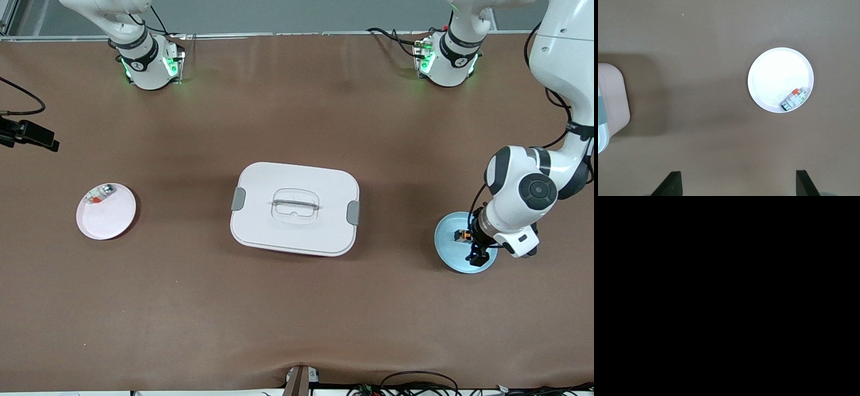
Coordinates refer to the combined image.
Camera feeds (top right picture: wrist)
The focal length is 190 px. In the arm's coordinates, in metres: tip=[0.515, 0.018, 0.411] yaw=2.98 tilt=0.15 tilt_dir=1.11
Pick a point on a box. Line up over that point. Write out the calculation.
Box: at (603, 113)
Going straight down, the gripper lands at: (752, 88)
Offset right in the picture ~ -0.335 m
Offset up in the picture ~ -0.027 m
Picture right, in the arm's axes = (cos(yaw), sin(yaw)) = (cos(2.98), sin(2.98)) = (-0.987, 0.161)
Picture up, in the arm's axes = (-sin(yaw), cos(yaw)) = (-0.161, -0.987)
Move = offset right * picture right + offset up * picture up = -0.335 * (-0.987, 0.161) + (-0.027) * (-0.161, -0.987) = (0.335, -0.027) m
New position = tip + move = (0.515, 0.018) + (0.335, -0.027) = (0.850, -0.009) m
Length of the move = sqrt(0.335**2 + (-0.027)**2) = 0.336 m
Lined up before moving (within 0.02 m)? 0.336 >= 0.02, so no
